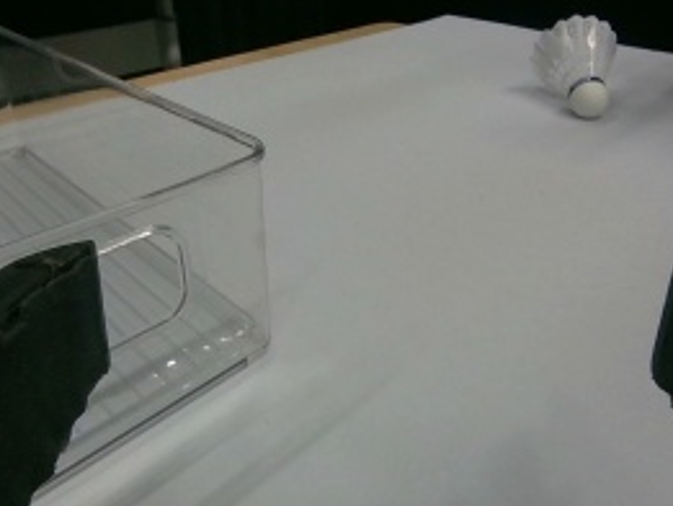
[request] Report the depth value at the white plastic shuttlecock at (576, 45). No need to be exact.
[reply] It's 42 cm away.
[request] 10 cm: is the white plastic shuttlecock at (576, 45) wider than that?
[reply] Nope.
